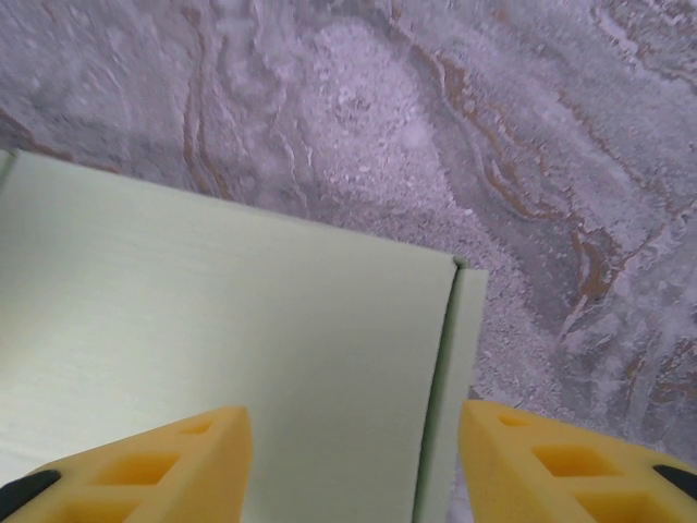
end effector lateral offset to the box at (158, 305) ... 56 millimeters left.
